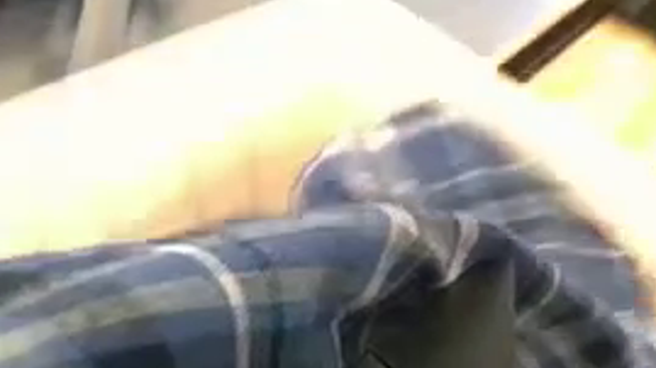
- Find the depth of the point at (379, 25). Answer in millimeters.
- I'd say 382 millimeters.
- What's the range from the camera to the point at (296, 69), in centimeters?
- Somewhere near 37.8 centimeters.
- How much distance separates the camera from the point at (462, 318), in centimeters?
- 8.1 centimeters from the camera.
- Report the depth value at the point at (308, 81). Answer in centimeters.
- Somewhere near 38.5 centimeters.
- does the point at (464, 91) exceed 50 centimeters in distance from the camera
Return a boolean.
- False
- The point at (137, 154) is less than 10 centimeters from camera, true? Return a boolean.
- False
